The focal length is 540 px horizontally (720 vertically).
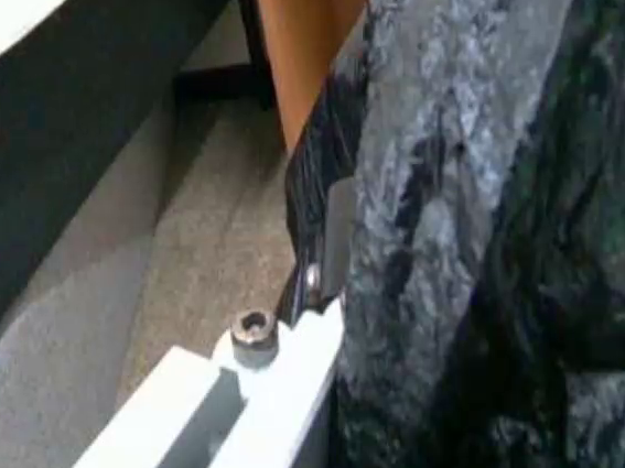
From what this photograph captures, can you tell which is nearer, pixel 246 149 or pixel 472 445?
pixel 472 445

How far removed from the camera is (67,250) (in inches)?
18.43

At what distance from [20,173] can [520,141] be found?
0.376m

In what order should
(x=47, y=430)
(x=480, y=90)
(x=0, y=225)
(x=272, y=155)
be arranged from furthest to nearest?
(x=272, y=155) > (x=47, y=430) > (x=0, y=225) > (x=480, y=90)

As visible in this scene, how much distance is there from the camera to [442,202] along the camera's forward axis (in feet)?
0.206

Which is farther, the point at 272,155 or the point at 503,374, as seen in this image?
the point at 272,155

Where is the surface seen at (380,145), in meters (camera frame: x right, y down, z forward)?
(0.009, -0.009, 0.072)

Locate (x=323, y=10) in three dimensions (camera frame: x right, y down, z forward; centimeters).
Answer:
(1.7, -24.5, 76.8)

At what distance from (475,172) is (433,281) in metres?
0.011

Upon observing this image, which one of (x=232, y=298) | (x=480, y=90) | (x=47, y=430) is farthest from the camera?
(x=232, y=298)

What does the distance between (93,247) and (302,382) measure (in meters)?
0.486

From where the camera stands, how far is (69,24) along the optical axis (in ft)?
1.327

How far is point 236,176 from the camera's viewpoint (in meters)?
0.795

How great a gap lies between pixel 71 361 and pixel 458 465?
1.458 ft

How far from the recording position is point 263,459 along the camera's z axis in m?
0.070

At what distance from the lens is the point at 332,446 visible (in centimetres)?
8.2

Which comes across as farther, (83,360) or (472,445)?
(83,360)

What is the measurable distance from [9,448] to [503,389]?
0.382m

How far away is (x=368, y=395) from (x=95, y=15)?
0.428 metres

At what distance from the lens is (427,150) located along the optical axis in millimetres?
64

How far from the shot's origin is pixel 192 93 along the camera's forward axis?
3.279ft

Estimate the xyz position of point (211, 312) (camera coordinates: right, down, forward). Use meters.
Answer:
(-0.111, 0.064, 0.619)

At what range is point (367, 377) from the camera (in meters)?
0.074
